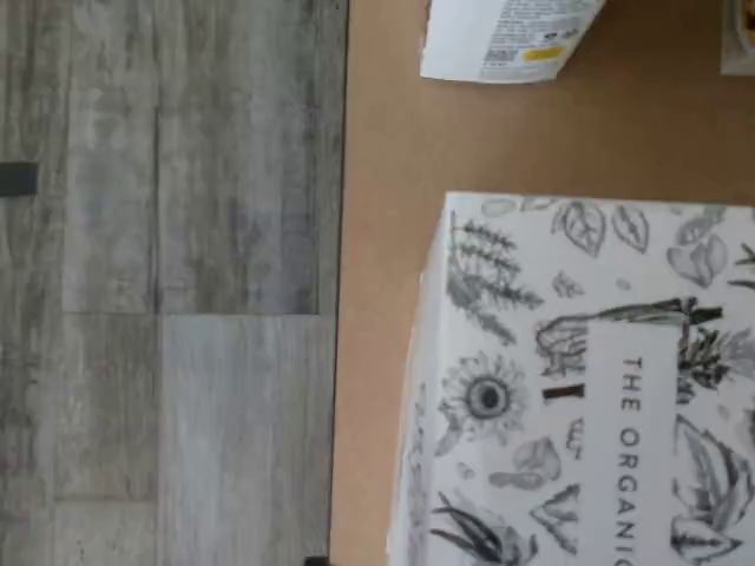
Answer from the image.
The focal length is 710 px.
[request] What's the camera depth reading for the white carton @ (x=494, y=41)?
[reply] Roughly 25.8 centimeters.
